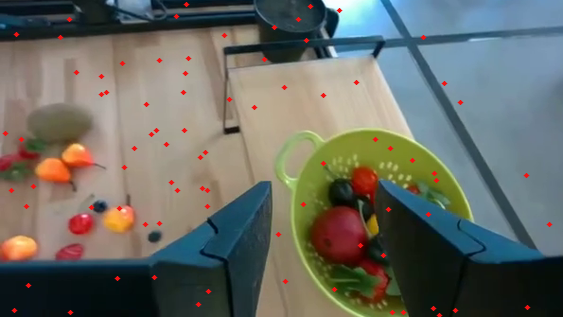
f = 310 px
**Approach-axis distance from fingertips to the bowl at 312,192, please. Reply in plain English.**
To be level with the bowl at 312,192, the gripper must still advance 15.3 centimeters.

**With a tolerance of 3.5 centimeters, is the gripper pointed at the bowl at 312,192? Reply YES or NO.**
NO

